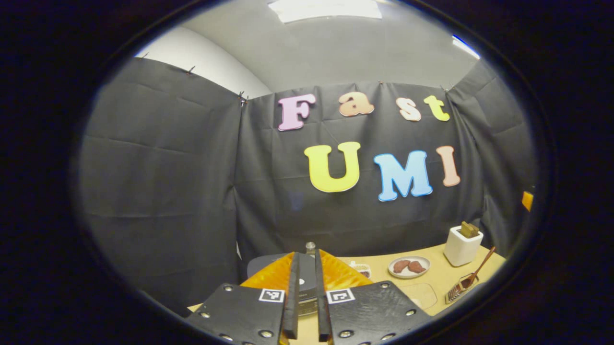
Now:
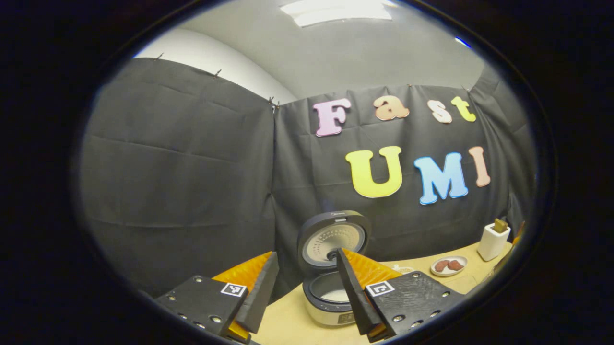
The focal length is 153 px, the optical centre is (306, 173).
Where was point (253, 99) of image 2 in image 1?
[223, 94]
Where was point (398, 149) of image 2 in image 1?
[357, 145]
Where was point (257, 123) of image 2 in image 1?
[224, 117]
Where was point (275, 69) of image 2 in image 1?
[253, 62]
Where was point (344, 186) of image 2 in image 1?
[301, 180]
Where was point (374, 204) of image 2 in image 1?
[330, 198]
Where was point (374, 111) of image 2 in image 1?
[338, 107]
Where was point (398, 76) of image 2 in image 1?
[373, 74]
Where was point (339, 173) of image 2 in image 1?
[298, 167]
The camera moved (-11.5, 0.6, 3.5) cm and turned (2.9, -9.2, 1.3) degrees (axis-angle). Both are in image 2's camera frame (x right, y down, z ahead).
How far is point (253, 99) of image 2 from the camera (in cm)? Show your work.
In image 1: (223, 94)
Lens distortion: too large to triangulate
Depth by eye ≈ 114.7 cm
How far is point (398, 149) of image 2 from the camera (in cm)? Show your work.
In image 1: (357, 145)
Lens distortion: too large to triangulate
Depth by eye ≈ 81.8 cm
